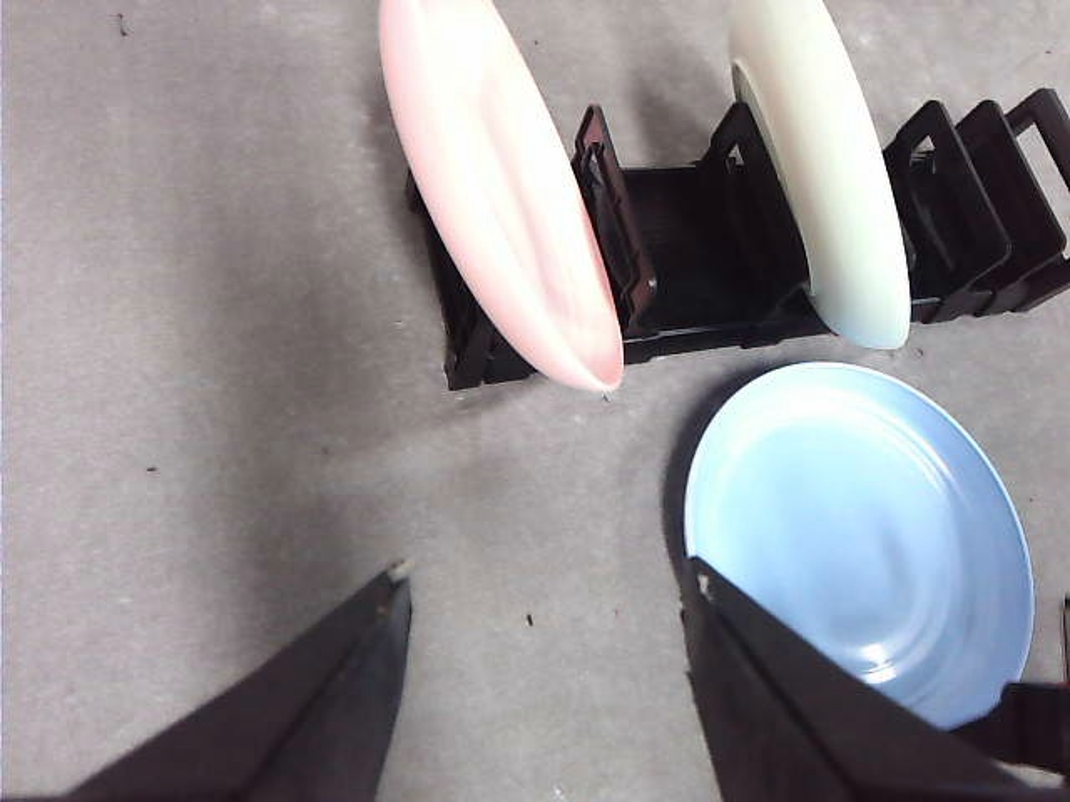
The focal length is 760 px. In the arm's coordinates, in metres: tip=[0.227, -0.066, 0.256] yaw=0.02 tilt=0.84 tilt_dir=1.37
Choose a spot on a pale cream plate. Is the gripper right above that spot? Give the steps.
Pale cream plate: at (821, 167)
Going straight down, the gripper lands at: (425, 708)
Offset right in the picture ~ 0.131 m
Offset up in the picture ~ 0.187 m
Picture right, in the arm's axes = (cos(yaw), sin(yaw)) = (cos(0.02), sin(0.02)) = (1.000, 0.020)
Picture up, in the arm's axes = (-sin(yaw), cos(yaw)) = (-0.020, 1.000)
Move = offset right * picture right + offset up * picture up = 0.131 * (1.000, 0.020) + 0.187 * (-0.020, 1.000) = (0.127, 0.190) m
Target = tip + move = (0.227, -0.066) + (0.127, 0.190) = (0.354, 0.124) m
Distance to move = sqrt(0.127**2 + 0.190**2) = 0.229 m
Lined up (within 0.02 m)? 0.229 >= 0.02, so no
